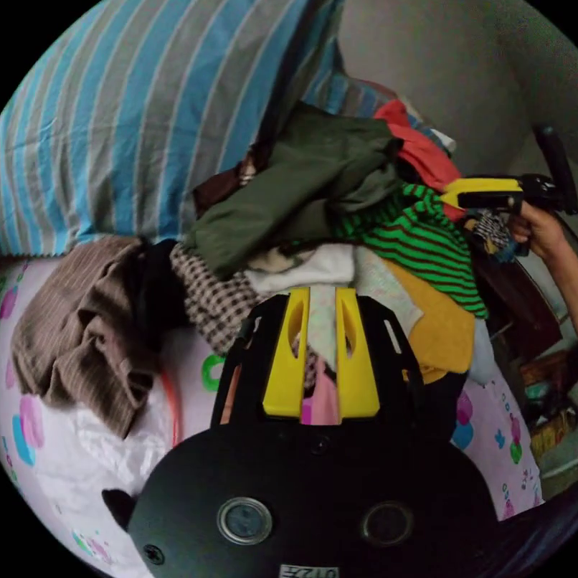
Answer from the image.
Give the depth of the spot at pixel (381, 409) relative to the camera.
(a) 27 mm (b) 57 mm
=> (b)
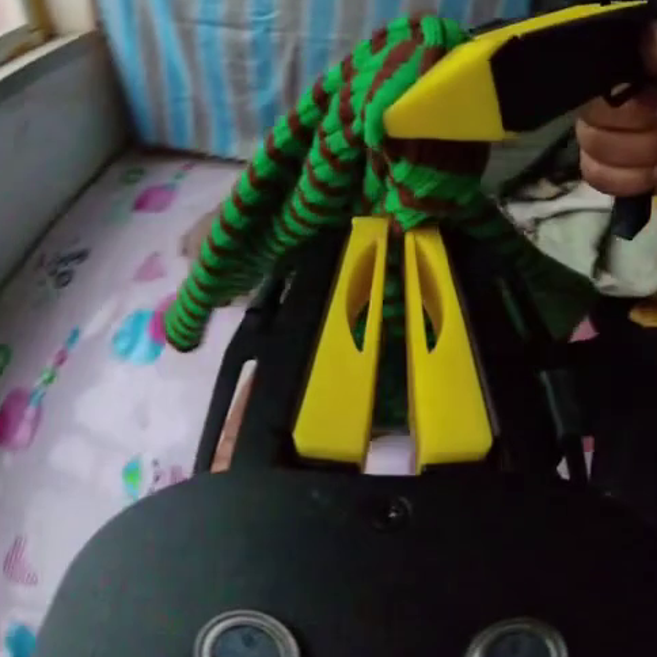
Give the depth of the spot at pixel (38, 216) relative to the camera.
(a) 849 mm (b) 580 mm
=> (a)
